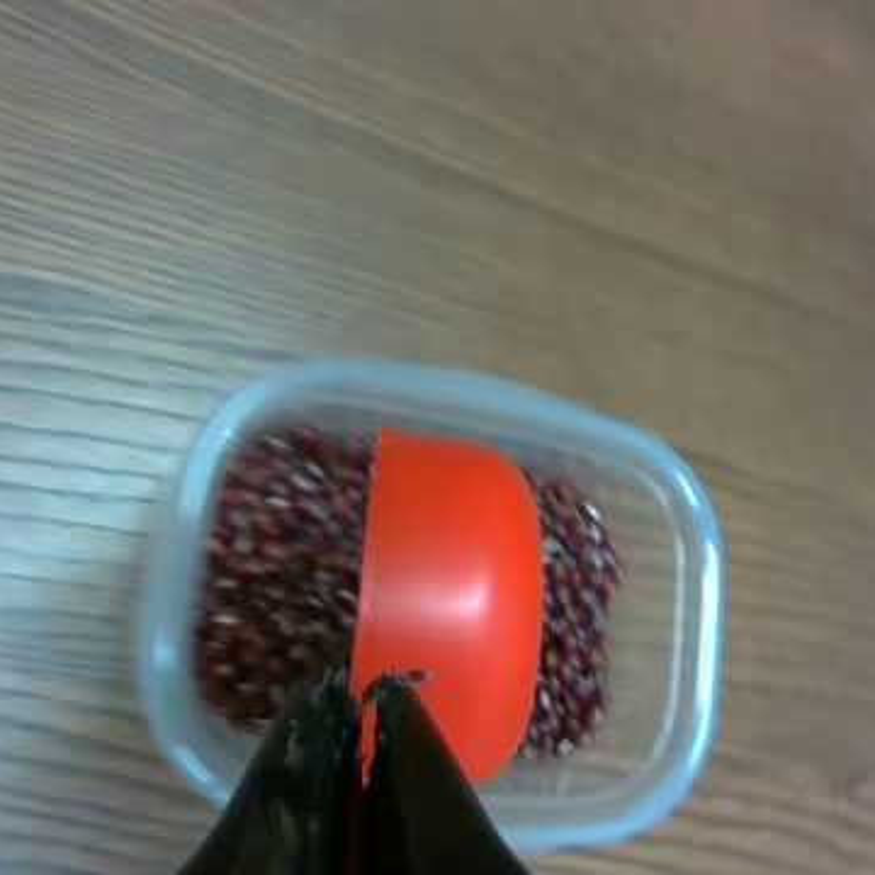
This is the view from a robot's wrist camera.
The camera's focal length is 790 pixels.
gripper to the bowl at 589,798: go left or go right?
right
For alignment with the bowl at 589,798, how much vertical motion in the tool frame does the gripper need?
4.2 inches down
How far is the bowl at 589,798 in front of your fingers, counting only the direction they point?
3.2 inches
